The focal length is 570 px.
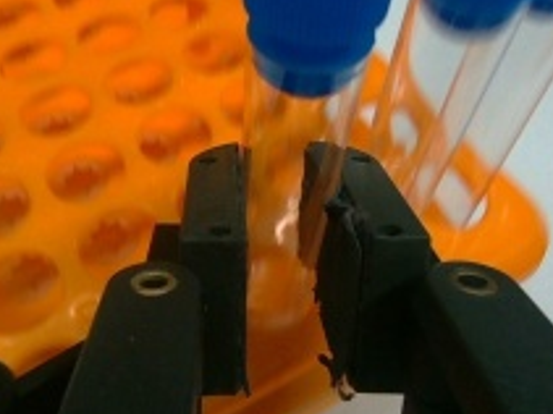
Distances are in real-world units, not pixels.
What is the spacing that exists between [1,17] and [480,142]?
140 millimetres

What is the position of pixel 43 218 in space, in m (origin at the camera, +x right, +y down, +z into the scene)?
(-0.051, 0.003, 0.120)

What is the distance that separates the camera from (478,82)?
0.084 metres

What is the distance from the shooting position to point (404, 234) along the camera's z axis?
0.258 ft

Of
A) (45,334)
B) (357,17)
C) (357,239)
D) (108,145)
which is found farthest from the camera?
(108,145)

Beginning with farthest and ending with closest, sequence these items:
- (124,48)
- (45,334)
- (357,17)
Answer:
(124,48) → (45,334) → (357,17)

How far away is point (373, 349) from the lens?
0.083 meters

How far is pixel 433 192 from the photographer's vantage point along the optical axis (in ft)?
0.342

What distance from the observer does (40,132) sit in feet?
0.449

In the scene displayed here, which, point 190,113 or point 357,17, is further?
point 190,113

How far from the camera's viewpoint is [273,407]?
0.095 meters

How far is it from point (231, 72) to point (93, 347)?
0.103 metres

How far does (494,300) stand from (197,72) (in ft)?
0.335

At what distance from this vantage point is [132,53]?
15.2 centimetres

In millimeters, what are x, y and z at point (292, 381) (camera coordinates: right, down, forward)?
(2, 28, 94)

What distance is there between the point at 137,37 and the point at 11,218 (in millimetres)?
65

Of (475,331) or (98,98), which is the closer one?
(475,331)

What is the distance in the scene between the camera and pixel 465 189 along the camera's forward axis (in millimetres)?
120

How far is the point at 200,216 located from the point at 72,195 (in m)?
0.056

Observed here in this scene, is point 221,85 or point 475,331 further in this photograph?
point 221,85

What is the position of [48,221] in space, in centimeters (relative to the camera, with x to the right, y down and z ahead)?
(-5.0, 0.3, 12.0)

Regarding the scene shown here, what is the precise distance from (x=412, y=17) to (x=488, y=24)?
1.1cm

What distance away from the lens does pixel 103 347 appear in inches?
2.39
